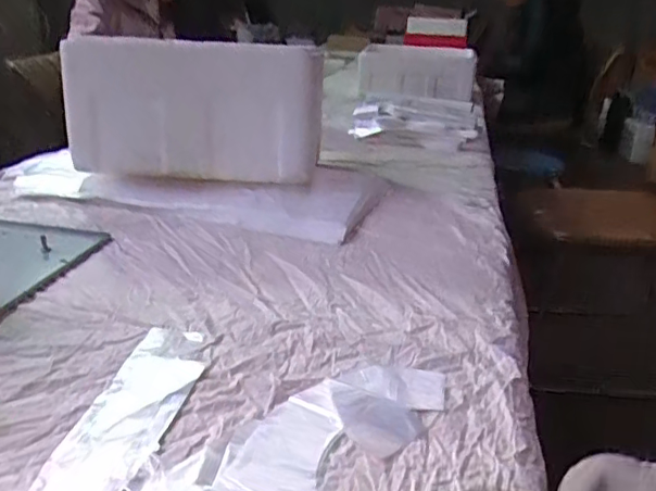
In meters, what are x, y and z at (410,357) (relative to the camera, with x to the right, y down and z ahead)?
(0.088, 0.120, 0.654)

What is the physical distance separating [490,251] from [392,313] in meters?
0.259

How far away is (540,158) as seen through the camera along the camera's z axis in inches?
81.10

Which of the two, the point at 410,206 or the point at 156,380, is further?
the point at 410,206

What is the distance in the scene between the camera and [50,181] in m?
1.111

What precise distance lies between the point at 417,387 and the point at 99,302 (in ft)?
1.332

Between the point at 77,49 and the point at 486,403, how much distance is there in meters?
0.884

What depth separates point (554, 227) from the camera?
5.577ft

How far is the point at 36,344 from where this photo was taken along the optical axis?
67.2cm

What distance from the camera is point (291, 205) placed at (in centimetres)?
100.5

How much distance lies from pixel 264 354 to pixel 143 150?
1.902 ft

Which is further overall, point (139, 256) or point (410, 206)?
point (410, 206)

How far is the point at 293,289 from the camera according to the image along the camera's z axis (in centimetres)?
78.8

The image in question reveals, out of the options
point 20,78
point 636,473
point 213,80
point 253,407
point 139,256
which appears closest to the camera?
point 636,473

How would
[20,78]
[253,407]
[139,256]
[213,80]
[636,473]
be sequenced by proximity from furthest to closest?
1. [20,78]
2. [213,80]
3. [139,256]
4. [253,407]
5. [636,473]

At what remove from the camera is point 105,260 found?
86.4cm

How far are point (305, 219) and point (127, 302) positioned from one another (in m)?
0.313

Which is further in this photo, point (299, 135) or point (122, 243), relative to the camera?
point (299, 135)

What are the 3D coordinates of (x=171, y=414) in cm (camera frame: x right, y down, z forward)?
(-14.5, 15.6, 56.6)

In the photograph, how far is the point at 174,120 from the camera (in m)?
1.070

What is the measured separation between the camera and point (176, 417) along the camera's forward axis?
56.7 cm

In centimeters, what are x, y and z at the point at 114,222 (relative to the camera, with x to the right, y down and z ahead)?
(-33.8, -3.7, 96.9)

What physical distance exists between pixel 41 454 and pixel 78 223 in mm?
520
